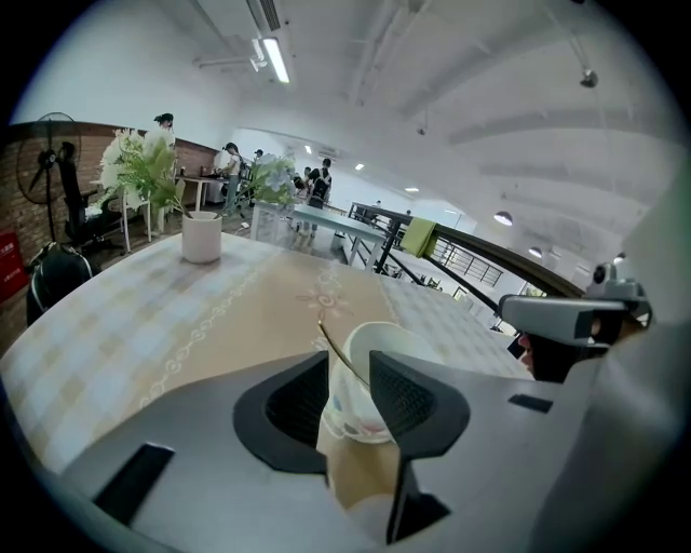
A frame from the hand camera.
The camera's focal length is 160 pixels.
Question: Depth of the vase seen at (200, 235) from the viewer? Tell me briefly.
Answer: The depth is 0.21 metres.

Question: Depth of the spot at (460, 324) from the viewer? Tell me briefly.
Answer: Looks like 0.37 metres.

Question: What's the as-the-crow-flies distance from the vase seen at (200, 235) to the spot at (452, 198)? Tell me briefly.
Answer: 4.77 metres

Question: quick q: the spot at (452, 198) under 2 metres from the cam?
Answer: no

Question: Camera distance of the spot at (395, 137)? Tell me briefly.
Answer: The depth is 2.88 metres.

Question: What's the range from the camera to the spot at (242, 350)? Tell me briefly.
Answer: Estimated at 0.14 metres.

